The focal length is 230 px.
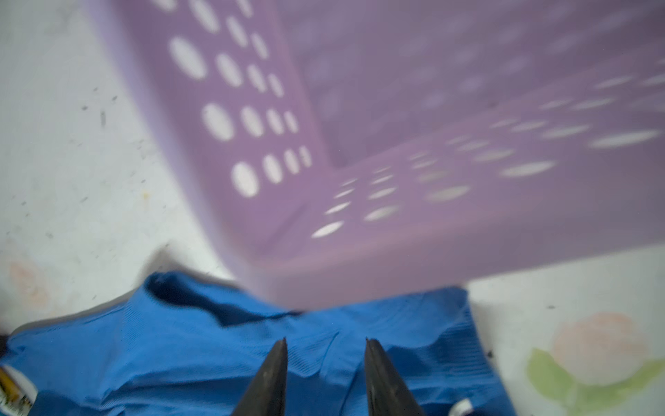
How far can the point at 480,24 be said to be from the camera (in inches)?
3.66

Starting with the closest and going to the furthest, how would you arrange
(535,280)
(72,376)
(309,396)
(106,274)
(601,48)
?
(601,48)
(535,280)
(309,396)
(106,274)
(72,376)

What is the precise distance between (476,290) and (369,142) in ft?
0.315

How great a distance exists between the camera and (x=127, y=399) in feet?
0.782

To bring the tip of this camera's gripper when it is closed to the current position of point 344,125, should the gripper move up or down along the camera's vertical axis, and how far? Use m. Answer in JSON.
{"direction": "up", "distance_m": 0.094}

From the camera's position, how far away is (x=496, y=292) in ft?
0.417

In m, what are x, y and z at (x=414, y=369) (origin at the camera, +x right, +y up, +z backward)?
(0.051, -0.082, -0.136)

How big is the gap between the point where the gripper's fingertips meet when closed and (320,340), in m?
0.074

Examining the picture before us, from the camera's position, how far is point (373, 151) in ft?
0.388

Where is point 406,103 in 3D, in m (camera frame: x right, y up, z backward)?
(0.037, 0.050, -0.108)

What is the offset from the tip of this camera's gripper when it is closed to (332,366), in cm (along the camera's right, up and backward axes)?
(0.5, -4.7, -7.1)

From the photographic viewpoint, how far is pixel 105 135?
0.155m

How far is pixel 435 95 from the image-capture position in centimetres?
10.4

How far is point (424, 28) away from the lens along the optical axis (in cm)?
9.7

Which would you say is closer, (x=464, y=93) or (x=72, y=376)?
(x=464, y=93)

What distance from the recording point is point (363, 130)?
116mm

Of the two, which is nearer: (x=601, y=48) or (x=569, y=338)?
(x=601, y=48)

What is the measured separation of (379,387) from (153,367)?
26.2 cm

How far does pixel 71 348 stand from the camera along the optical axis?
25.8 centimetres

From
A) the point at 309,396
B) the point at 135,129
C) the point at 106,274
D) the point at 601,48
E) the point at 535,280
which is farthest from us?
the point at 106,274

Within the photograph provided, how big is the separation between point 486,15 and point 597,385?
0.623 feet

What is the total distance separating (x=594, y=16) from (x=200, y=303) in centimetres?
25.0

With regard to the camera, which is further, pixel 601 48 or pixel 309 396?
pixel 309 396

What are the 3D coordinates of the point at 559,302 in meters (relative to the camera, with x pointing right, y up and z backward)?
(0.121, -0.041, -0.121)

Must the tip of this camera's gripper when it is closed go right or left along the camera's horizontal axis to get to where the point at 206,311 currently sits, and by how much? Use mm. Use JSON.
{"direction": "left", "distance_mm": 87}

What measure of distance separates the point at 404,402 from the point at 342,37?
0.130 m

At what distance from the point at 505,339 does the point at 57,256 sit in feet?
1.185
